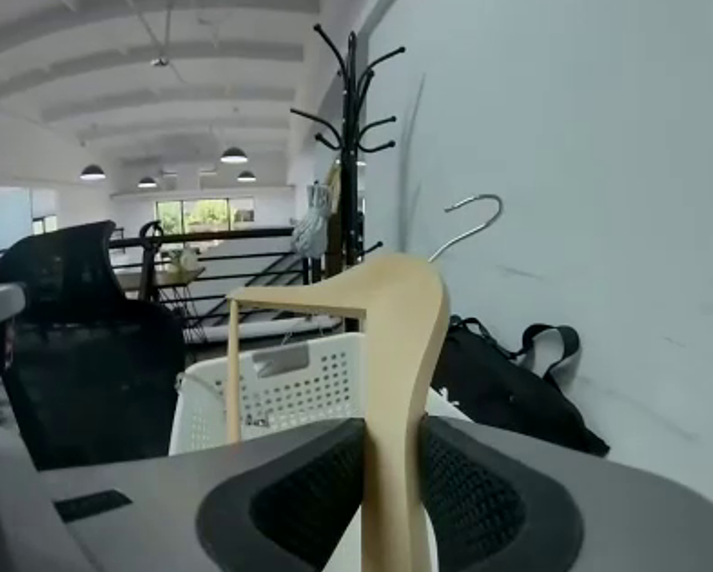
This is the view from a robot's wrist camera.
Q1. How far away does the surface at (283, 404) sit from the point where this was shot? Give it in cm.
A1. about 38.9 cm

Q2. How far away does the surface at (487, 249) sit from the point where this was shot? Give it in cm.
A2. about 60.6 cm

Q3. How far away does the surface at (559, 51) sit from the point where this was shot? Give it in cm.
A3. about 33.7 cm

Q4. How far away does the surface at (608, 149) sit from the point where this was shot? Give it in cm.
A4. about 30.4 cm

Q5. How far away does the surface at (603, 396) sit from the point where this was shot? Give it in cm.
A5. about 33.2 cm

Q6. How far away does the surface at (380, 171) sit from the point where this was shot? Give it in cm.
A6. about 120.1 cm

